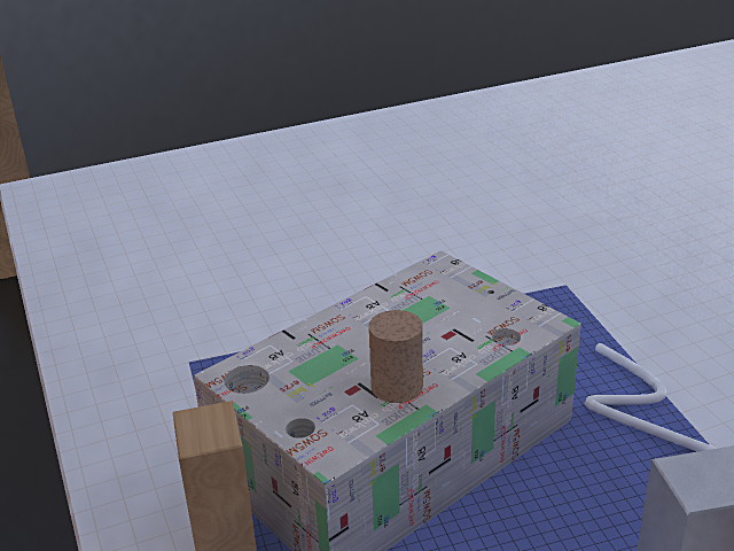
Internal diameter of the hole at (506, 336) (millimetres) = 18
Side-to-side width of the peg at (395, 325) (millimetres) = 29
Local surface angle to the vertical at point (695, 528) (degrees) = 0
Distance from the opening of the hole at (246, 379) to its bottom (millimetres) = 14
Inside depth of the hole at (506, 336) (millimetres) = 7
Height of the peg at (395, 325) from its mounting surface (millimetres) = 42
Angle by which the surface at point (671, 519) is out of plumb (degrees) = 0
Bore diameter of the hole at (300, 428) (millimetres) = 16
